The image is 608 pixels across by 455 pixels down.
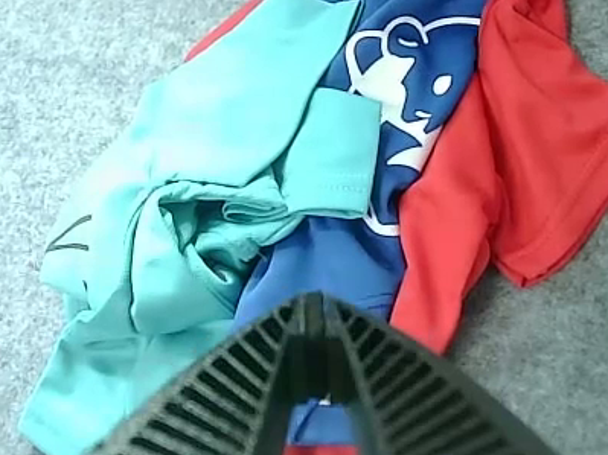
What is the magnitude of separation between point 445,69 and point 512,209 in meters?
0.07

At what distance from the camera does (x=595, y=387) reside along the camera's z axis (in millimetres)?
271

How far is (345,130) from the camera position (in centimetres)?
29.7

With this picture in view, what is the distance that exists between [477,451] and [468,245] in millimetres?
190

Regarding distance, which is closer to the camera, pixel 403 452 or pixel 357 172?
pixel 403 452

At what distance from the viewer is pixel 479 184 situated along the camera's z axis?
0.28 metres

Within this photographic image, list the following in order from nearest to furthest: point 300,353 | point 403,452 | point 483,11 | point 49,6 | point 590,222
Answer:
point 403,452
point 300,353
point 590,222
point 483,11
point 49,6

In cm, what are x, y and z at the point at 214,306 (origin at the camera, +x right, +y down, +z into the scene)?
(-3.8, 3.3, 29.8)

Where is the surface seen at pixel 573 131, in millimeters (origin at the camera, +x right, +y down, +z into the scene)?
(119, -42, 292)

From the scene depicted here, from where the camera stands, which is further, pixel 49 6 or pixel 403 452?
pixel 49 6

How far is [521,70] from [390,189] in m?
0.08

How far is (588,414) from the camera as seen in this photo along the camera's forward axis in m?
0.27

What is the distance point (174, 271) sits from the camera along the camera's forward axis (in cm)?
28.8

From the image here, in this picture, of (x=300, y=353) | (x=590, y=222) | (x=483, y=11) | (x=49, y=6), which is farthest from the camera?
(x=49, y=6)

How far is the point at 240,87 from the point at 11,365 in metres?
0.19

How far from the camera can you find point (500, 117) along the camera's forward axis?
0.983 feet

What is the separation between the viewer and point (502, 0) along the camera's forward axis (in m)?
0.31

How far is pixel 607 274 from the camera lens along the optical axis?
28.2 centimetres

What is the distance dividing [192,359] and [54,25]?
25.4cm

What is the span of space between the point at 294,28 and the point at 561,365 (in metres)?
0.20

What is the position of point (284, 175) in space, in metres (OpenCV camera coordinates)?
(-0.009, -0.023, 0.300)

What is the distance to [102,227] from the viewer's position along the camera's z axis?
0.31 meters

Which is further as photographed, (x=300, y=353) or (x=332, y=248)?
(x=332, y=248)
